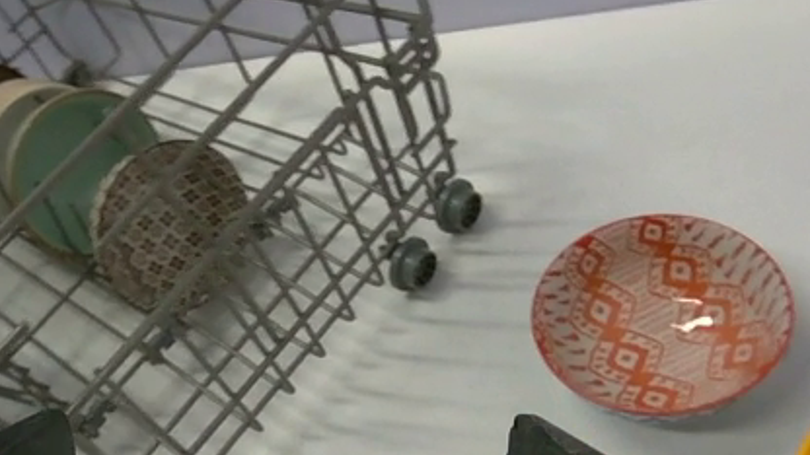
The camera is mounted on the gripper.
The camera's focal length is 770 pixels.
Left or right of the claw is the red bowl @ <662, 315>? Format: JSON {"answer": "right"}
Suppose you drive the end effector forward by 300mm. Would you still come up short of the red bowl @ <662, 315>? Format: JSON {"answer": false}
